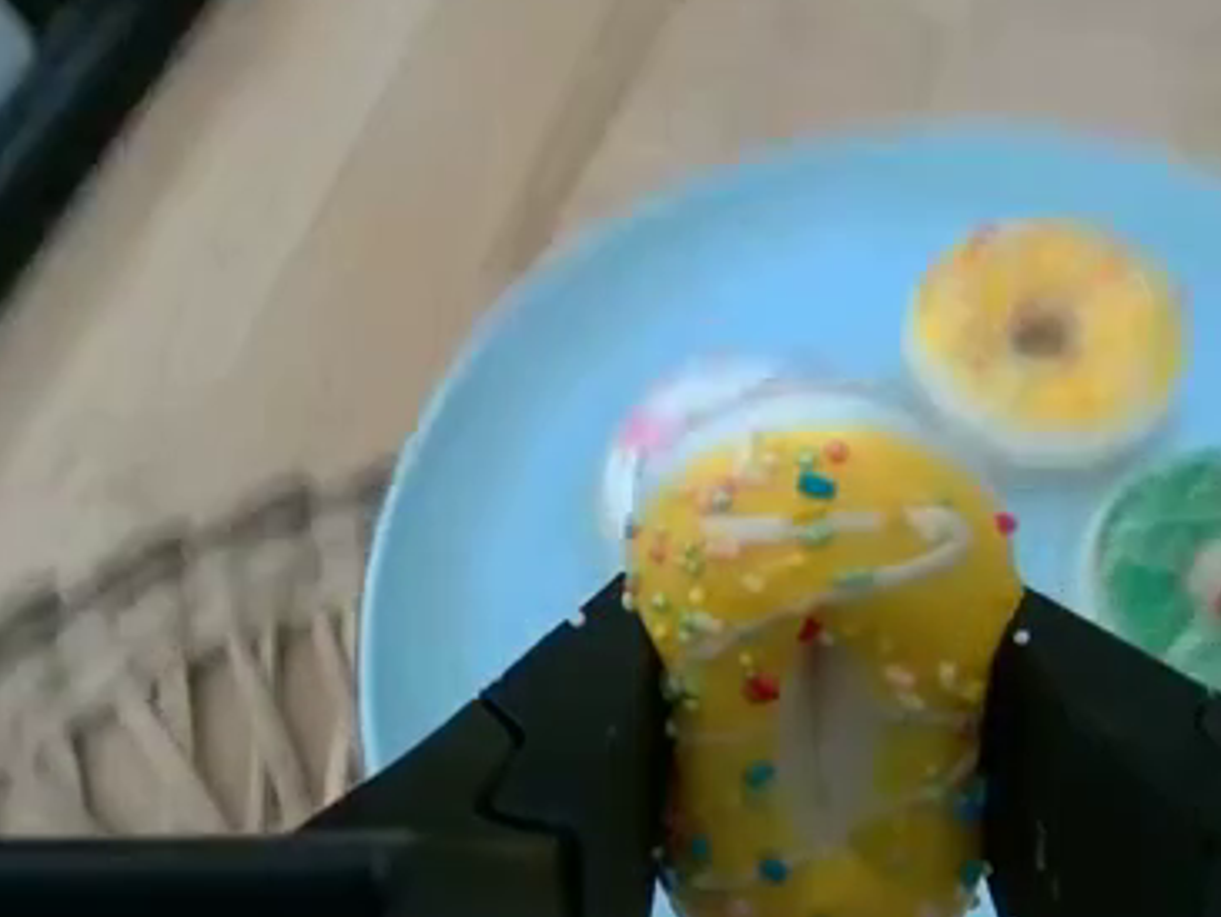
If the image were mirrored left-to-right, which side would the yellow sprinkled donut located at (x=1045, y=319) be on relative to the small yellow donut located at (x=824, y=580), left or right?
left

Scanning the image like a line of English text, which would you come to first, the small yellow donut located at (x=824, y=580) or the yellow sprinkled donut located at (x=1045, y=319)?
the small yellow donut

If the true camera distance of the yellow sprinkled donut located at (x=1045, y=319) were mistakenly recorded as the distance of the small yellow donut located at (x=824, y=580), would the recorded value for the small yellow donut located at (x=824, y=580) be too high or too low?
too high

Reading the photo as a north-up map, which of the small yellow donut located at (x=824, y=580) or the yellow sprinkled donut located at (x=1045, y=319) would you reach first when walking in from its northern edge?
the yellow sprinkled donut

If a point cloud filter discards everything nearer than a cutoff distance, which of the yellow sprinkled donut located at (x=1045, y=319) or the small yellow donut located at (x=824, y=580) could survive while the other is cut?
the yellow sprinkled donut

